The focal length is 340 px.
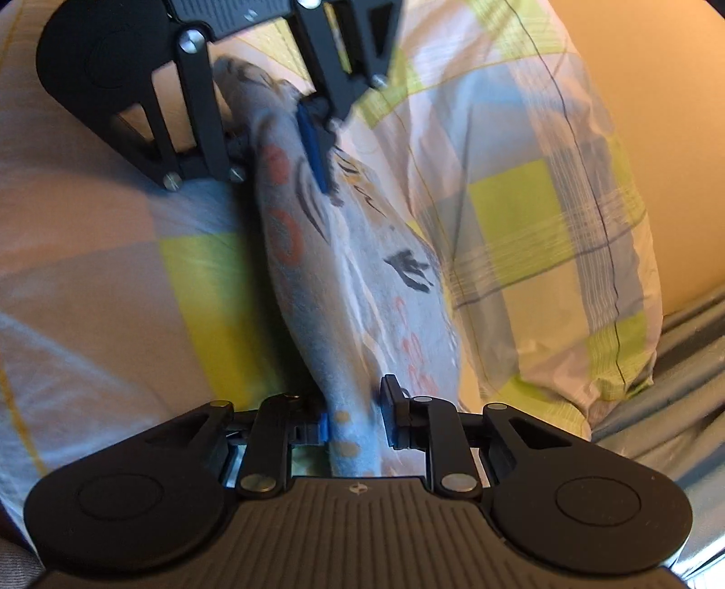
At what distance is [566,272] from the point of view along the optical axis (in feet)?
1.602

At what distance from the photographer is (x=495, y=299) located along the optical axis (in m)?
0.526

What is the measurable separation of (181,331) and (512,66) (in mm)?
560

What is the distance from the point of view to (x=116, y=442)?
6.3 centimetres

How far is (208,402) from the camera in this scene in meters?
0.090

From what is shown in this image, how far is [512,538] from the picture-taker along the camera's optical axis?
41mm

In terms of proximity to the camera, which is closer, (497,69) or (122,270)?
(122,270)

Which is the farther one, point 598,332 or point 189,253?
point 598,332

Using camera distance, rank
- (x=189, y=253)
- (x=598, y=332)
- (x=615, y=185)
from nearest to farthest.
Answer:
(x=189, y=253), (x=615, y=185), (x=598, y=332)

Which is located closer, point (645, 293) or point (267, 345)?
point (267, 345)

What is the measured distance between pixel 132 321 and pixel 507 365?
58.3 cm

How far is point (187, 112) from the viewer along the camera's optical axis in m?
0.076

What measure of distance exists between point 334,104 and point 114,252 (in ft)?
0.282

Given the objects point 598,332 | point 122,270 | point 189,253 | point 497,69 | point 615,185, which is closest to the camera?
point 122,270

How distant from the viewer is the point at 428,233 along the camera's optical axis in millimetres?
507

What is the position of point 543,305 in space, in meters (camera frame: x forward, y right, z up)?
(0.513, 0.309, 0.008)

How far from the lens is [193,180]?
10.8cm

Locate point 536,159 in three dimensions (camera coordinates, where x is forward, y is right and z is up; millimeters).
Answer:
(439, 273, 234)

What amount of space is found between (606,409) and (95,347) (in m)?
0.735

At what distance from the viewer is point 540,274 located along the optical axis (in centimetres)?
49.8

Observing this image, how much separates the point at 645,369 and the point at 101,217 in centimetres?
83.4

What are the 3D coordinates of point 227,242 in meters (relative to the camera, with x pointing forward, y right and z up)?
(0.116, -0.049, 0.025)

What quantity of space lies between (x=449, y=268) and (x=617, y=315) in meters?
0.344
